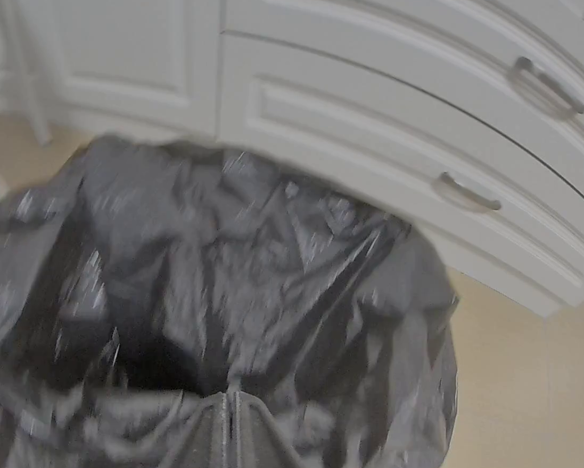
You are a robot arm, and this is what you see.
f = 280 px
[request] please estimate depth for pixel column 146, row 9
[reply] 0.296 m
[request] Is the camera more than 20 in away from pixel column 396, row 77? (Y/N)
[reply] N
